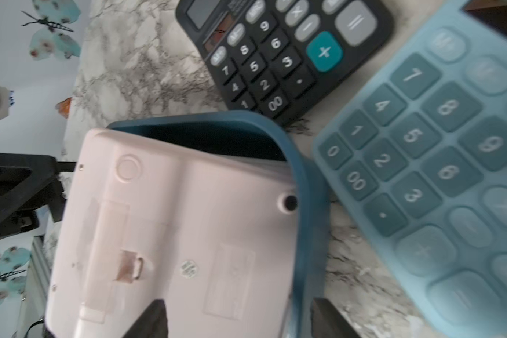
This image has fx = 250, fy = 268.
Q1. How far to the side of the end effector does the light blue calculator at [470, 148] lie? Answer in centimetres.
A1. Right 10 centimetres

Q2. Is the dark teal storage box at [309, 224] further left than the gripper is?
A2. Nope

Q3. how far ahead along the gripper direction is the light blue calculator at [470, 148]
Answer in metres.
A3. About 0.04 metres

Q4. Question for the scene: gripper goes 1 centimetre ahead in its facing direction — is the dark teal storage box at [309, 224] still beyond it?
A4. Yep

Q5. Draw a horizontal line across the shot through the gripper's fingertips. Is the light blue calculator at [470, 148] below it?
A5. Nope

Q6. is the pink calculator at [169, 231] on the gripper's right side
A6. Nope

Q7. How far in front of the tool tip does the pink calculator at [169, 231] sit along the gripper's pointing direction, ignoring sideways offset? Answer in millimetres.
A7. About 36 millimetres

